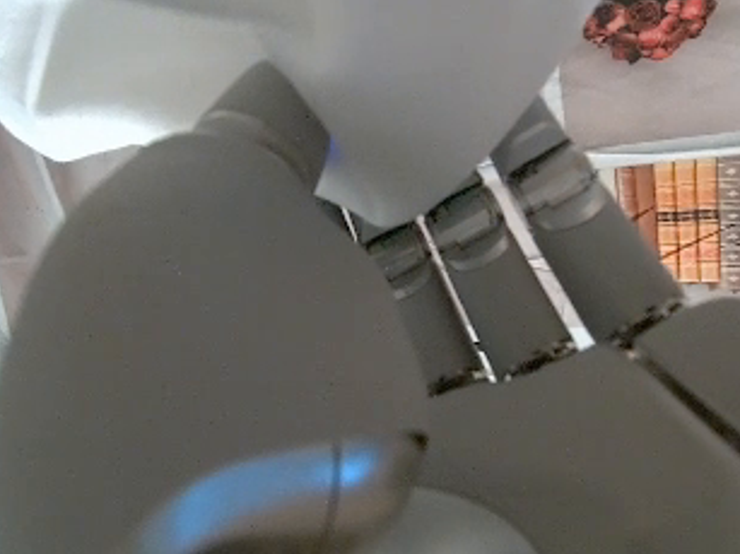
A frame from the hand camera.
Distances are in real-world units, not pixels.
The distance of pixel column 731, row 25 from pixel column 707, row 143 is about 82 millimeters.
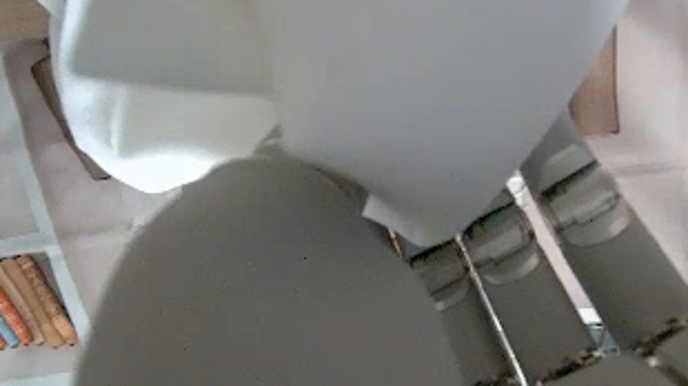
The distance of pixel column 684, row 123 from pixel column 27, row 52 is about 668 millimeters.
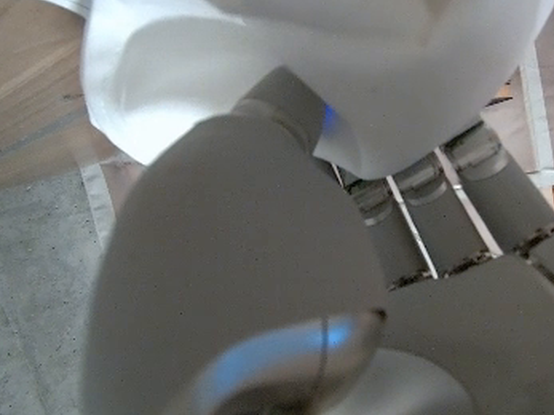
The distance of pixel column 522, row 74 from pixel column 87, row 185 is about 874 millimeters.
